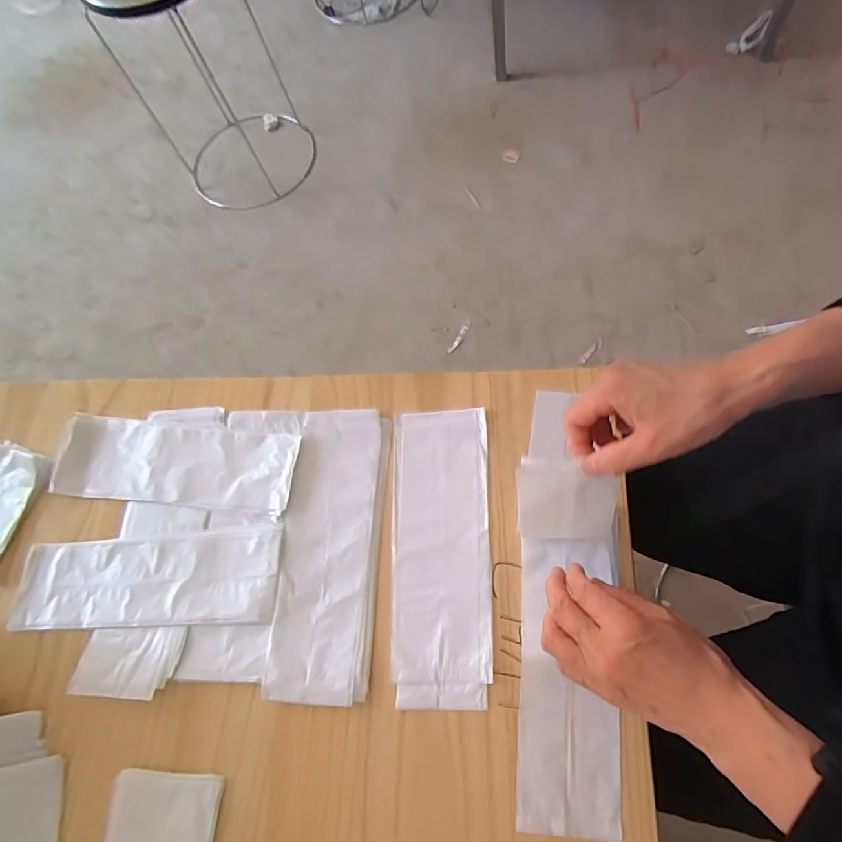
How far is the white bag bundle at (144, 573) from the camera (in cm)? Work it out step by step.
Endpoints: (17, 587), (277, 574)
Real size ~ 23.8 cm
Apparent size = sqrt((277 - 17)**2 + (587 - 574)**2) = 260 px
Focal length ~ 490 px
Distance from the camera = focal length * real size / apparent size = 490 * 23.8 / 260 = 44.9 cm
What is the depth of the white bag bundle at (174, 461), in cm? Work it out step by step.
Endpoints: (59, 451), (293, 475)
Real size ~ 23.5 cm
Apparent size = sqrt((293 - 59)**2 + (475 - 451)**2) = 235 px
Distance from the camera = focal length * real size / apparent size = 490 * 23.5 / 235 = 49.0 cm
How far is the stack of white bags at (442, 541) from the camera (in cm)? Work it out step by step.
Endpoints: (442, 411), (440, 709)
Real size ~ 27.0 cm
Apparent size = sqrt((442 - 440)**2 + (709 - 411)**2) = 298 px
Distance from the camera = focal length * real size / apparent size = 490 * 27.0 / 298 = 44.4 cm
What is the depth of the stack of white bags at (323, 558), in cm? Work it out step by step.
Endpoints: (342, 409), (315, 705)
Real size ~ 27.1 cm
Apparent size = sqrt((342 - 315)**2 + (705 - 409)**2) = 297 px
Distance from the camera = focal length * real size / apparent size = 490 * 27.1 / 297 = 44.7 cm
